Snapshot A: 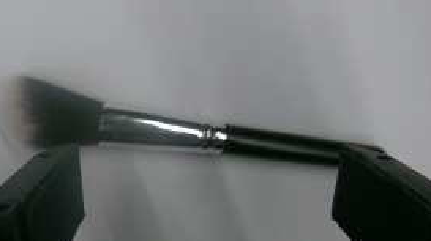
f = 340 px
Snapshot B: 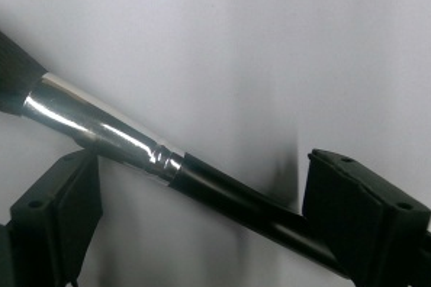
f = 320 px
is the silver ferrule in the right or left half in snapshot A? left
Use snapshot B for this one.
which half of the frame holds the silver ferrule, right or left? left
